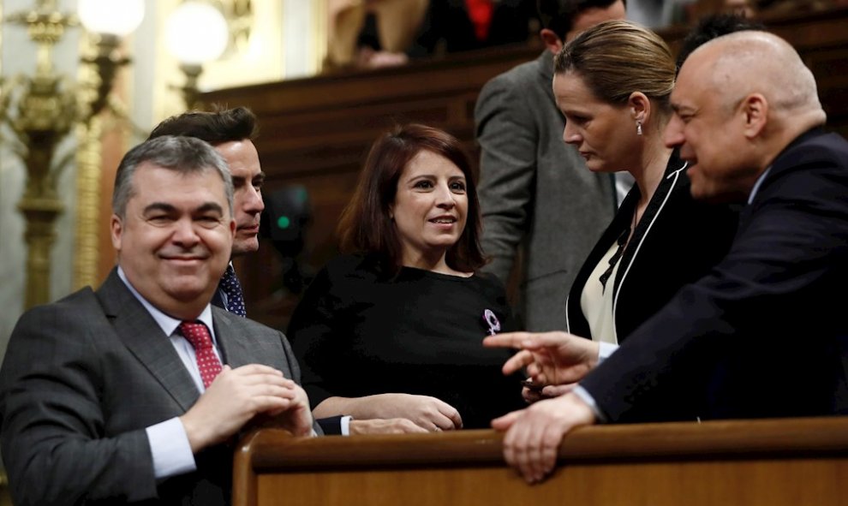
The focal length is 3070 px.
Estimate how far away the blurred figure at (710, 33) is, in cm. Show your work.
Opposite edges: (675, 64), (761, 23)
Physical span ≈ 22.8 cm
Span in the image = √((761 - 675)² + (64 - 23)²) = 95 px
Depth = focal length · physical span / span in the image = 3070 · 22.8 / 95 = 736.8 cm
